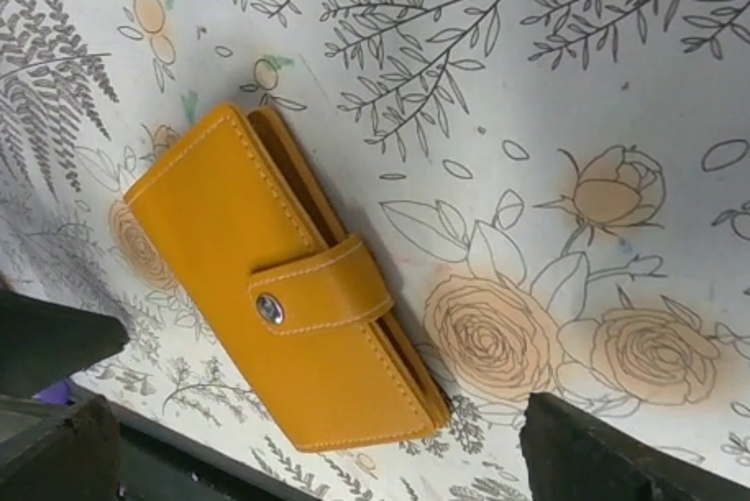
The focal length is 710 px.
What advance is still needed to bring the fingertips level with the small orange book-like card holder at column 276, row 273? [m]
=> 0.052m
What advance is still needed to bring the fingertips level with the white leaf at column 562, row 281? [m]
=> 0.026m
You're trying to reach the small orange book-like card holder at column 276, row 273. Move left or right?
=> left
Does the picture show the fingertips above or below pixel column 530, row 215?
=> below
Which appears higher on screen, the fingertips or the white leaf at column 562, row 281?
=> the white leaf at column 562, row 281
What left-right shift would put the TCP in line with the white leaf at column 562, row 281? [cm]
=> 5.4cm right
